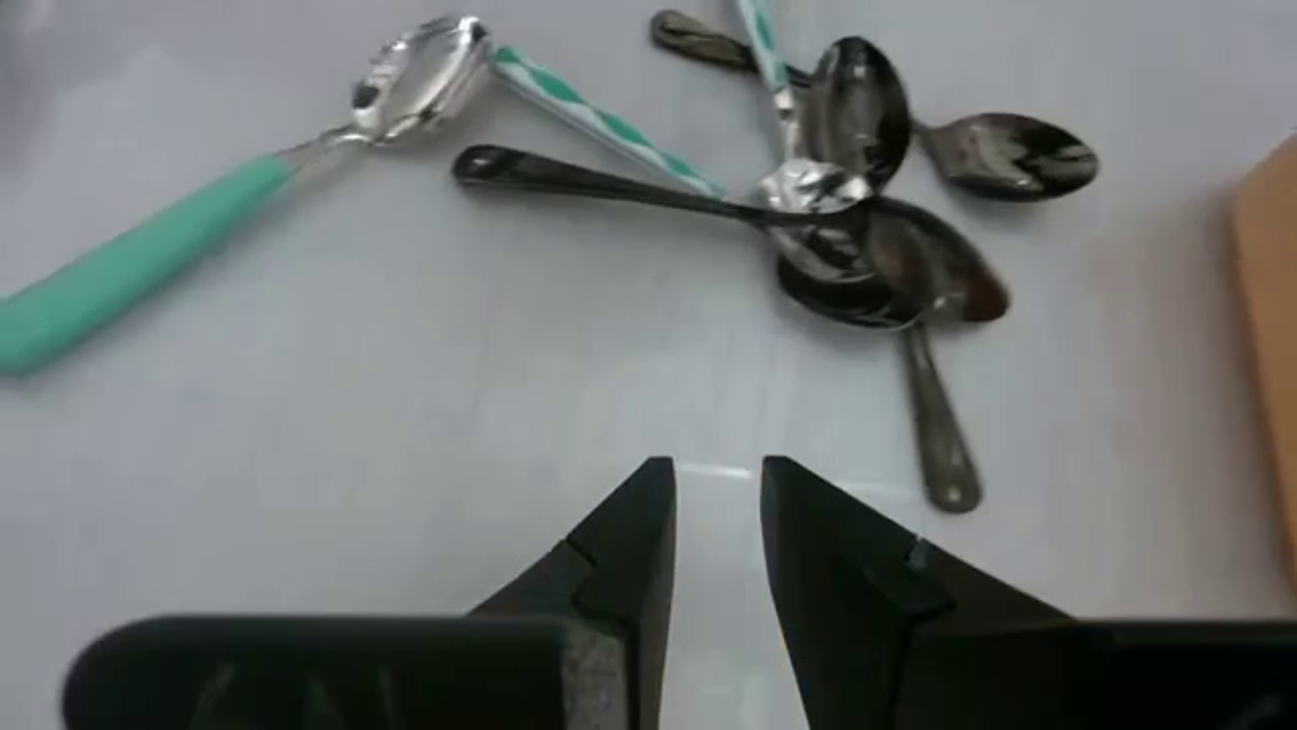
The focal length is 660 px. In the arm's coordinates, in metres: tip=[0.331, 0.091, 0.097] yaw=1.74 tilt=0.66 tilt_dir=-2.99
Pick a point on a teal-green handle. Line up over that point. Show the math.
Teal-green handle: pixel (92, 290)
Spot straight below the gripper: (681, 522)
Error right in the picture ≈ -0.183 m
Error up in the picture ≈ 0.066 m
Picture right, in the arm's axes = (cos(yaw), sin(yaw)) = (cos(1.74), sin(1.74)) = (-0.168, 0.986)
Picture up, in the arm's axes = (-sin(yaw), cos(yaw)) = (-0.986, -0.168)
Move = error right × picture right + error up × picture up = -0.183 × (-0.168, 0.986) + 0.066 × (-0.986, -0.168) = (-0.034, -0.192) m
New position = tip + move = (0.331, 0.091) + (-0.034, -0.192) = (0.297, -0.101) m
Length of the move = √((-0.034)² + (-0.192)²) = 0.195 m
Lined up before moving (within 0.02 m)? 0.195 ≥ 0.02, so no
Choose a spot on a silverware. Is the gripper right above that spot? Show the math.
Silverware: pixel (1010, 159)
Spot straight below the gripper: (681, 522)
Error right in the picture ≈ 0.117 m
Error up in the picture ≈ 0.126 m
Picture right, in the arm's axes = (cos(yaw), sin(yaw)) = (cos(1.74), sin(1.74)) = (-0.168, 0.986)
Picture up, in the arm's axes = (-sin(yaw), cos(yaw)) = (-0.986, -0.168)
Move = error right × picture right + error up × picture up = 0.117 × (-0.168, 0.986) + 0.126 × (-0.986, -0.168) = (-0.144, 0.094) m
New position = tip + move = (0.331, 0.091) + (-0.144, 0.094) = (0.187, 0.185) m
Length of the move = √((-0.144)² + 0.094²) = 0.172 m
Lined up (within 0.02 m)? 0.172 ≥ 0.02, so no
